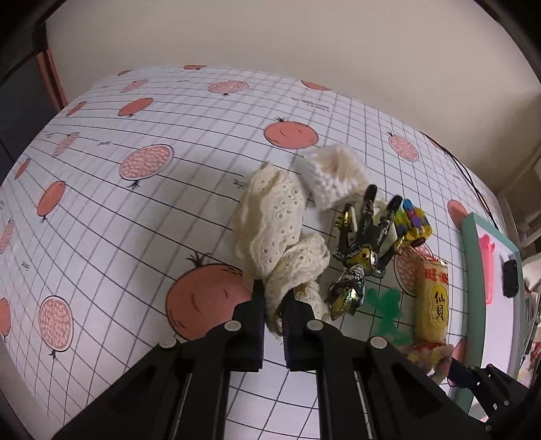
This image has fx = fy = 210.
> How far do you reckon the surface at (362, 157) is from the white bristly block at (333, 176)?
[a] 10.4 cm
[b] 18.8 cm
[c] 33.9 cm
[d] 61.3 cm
[a]
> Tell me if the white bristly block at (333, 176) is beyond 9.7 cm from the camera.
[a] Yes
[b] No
[a]
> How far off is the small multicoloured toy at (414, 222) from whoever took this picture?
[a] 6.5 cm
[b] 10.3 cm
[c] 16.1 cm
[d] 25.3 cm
[c]
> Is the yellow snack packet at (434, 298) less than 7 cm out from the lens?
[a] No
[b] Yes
[a]
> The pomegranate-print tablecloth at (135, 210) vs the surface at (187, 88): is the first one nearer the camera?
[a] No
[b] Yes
[b]
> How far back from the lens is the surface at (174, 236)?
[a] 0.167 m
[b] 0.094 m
[a]
